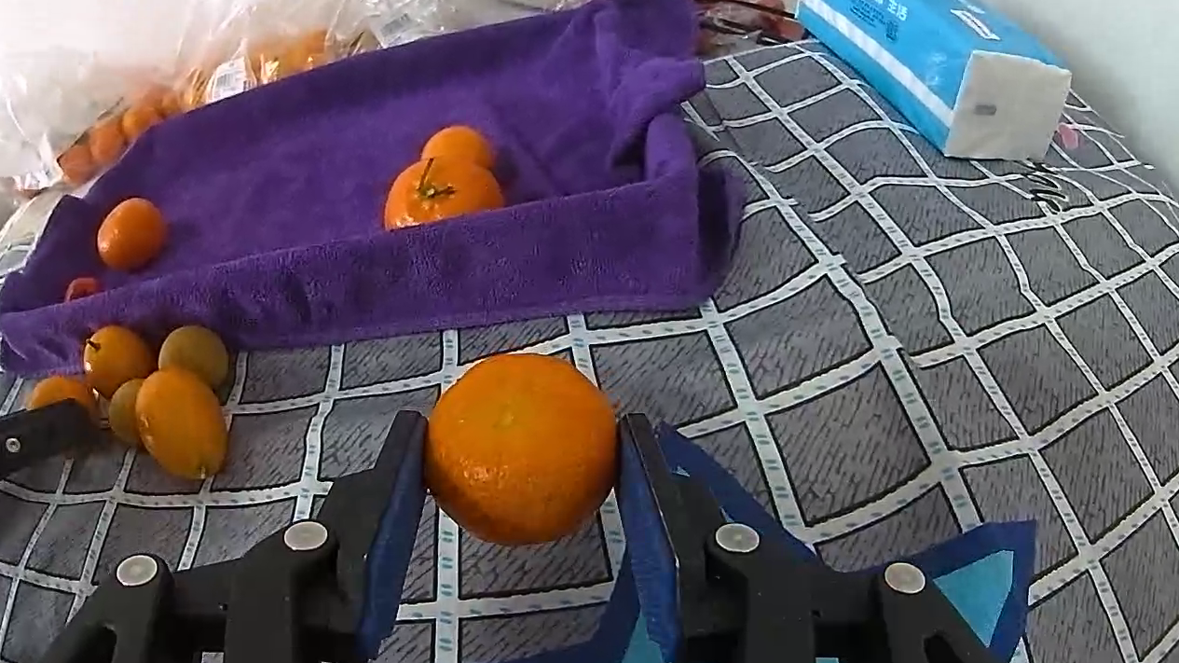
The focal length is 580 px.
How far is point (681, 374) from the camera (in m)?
0.156
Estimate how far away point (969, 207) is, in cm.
17.2
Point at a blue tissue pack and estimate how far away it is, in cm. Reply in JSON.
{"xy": [979, 87], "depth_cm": 17.1}
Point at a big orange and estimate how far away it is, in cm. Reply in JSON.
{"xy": [518, 457], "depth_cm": 10.1}
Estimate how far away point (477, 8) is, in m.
0.354
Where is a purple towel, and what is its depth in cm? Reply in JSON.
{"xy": [269, 184], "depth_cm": 29.5}
